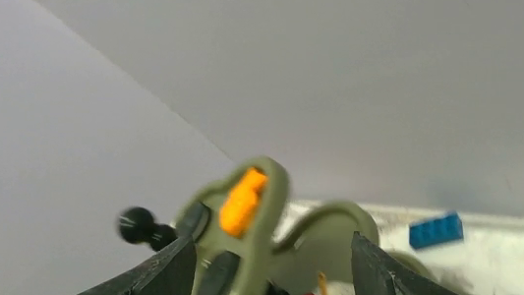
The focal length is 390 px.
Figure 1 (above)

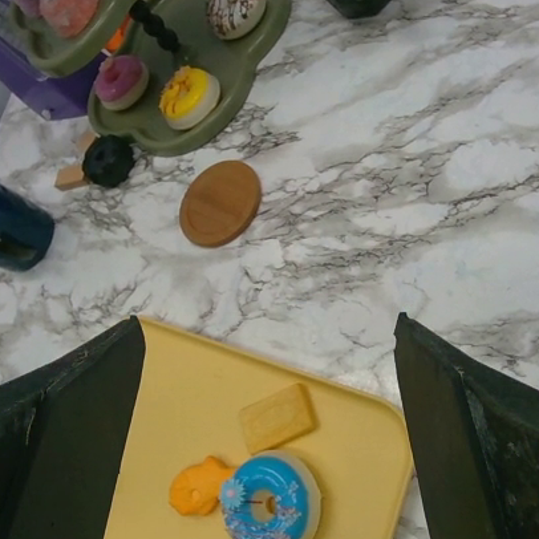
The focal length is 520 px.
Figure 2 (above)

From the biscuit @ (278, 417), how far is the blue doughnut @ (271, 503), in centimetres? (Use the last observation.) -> Estimated: 6.0cm.
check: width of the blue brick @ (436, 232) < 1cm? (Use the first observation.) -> no
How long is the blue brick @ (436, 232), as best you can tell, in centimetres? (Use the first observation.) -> around 6.8cm
